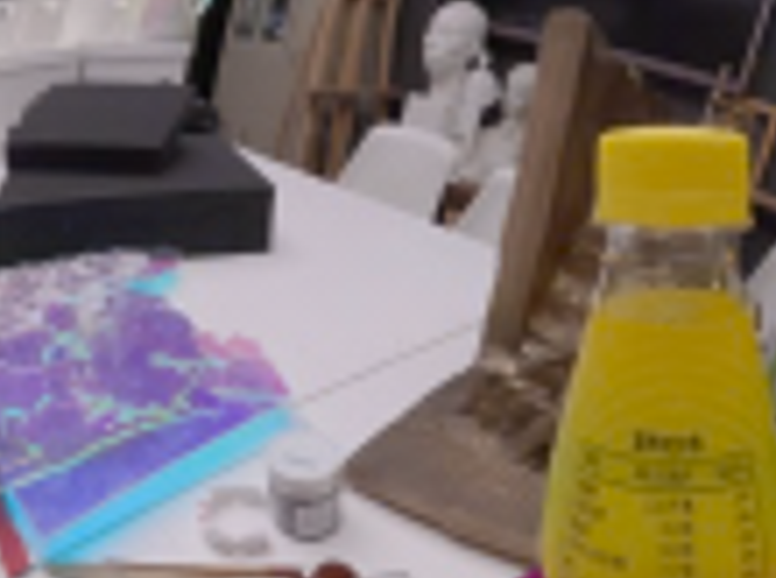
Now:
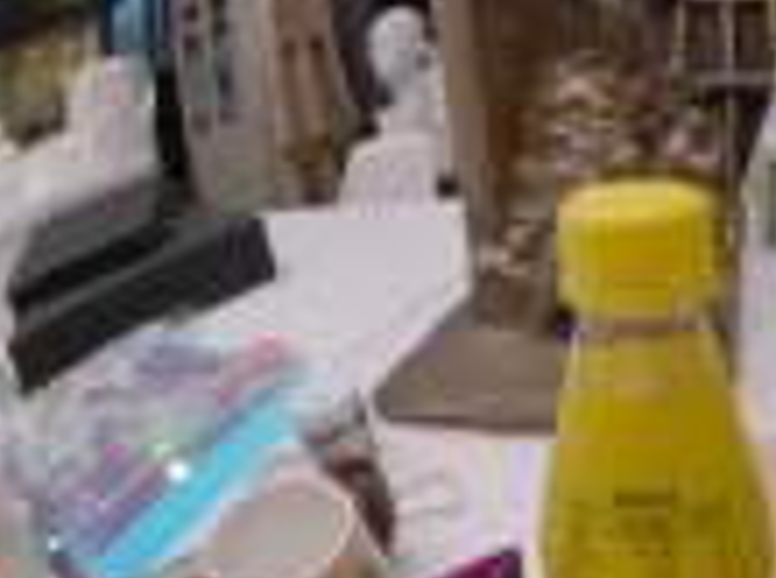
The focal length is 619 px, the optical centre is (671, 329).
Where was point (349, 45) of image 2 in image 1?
[408, 17]
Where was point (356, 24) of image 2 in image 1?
[424, 0]
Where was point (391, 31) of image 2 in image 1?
[454, 23]
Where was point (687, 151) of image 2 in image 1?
hidden
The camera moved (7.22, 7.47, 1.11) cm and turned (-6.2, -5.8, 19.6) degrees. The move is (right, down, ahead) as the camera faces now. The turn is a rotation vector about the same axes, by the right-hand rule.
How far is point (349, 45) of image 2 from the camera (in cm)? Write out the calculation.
Same point in image 1: (408, 17)
Lens distortion: too large to triangulate
Depth by eye ≈ 250.9 cm
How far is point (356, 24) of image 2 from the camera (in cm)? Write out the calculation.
Same point in image 1: (424, 0)
Lens distortion: too large to triangulate
Depth by eye ≈ 245.9 cm
